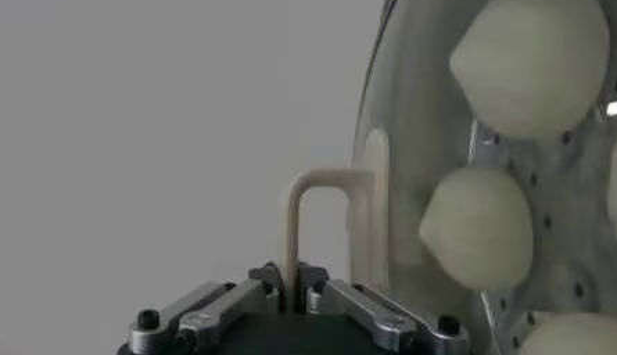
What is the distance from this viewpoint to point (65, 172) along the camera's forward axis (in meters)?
0.433

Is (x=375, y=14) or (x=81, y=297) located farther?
(x=375, y=14)

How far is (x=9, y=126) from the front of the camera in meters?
0.427

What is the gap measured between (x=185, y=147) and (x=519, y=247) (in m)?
0.315

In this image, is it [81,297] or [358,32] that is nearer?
[81,297]

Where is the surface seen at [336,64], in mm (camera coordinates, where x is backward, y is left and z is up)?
(-494, -29, 122)

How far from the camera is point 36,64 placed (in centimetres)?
43.6

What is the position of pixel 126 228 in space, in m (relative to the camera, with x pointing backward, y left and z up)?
(-0.440, 0.180, -0.050)

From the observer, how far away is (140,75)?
0.455 m

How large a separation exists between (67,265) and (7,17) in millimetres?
263

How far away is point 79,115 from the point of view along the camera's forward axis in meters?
0.438

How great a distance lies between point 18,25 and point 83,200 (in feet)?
0.640

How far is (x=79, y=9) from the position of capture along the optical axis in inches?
17.72

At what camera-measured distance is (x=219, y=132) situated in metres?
0.466

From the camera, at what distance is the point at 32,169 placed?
0.429 metres

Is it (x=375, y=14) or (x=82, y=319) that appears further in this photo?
(x=375, y=14)

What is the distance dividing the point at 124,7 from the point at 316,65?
0.703 feet
